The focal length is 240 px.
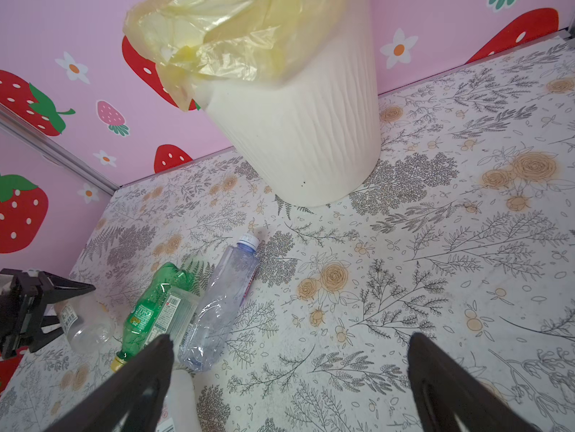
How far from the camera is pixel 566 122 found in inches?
11.90

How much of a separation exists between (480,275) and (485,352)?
7.2cm

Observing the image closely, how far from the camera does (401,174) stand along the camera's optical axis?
37.0 cm

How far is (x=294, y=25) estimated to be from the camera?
0.193m

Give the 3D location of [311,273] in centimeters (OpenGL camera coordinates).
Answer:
(3.5, -7.7, -35.5)

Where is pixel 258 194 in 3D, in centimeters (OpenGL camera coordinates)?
(-5.8, 4.1, -48.8)

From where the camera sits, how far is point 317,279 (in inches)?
13.62

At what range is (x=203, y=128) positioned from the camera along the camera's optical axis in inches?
24.70

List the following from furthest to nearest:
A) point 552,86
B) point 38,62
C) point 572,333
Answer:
point 38,62 > point 552,86 > point 572,333

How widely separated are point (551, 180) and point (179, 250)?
595mm

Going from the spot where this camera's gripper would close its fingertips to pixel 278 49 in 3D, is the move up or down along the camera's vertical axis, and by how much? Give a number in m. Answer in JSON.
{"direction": "up", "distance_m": 0.177}

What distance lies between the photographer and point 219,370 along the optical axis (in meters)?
0.341

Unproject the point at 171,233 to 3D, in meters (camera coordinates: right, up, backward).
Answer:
(-0.263, -0.035, -0.551)

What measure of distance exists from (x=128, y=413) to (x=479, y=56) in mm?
639

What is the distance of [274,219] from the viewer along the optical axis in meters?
0.438

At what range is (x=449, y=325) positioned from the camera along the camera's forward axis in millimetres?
255

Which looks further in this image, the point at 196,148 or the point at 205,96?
the point at 196,148

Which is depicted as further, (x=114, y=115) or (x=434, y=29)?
(x=114, y=115)

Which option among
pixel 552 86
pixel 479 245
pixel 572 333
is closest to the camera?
pixel 572 333

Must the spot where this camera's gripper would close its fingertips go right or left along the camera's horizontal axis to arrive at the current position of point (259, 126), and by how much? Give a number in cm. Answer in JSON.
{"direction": "left", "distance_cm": 3.2}

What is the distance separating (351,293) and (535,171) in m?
0.265

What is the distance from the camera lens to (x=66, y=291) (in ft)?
1.278

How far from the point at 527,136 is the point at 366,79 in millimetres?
233

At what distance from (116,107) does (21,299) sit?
17.31 inches

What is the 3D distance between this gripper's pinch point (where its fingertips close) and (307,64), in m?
0.222

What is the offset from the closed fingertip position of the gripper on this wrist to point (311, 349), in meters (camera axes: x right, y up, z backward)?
(0.029, -0.106, -0.207)
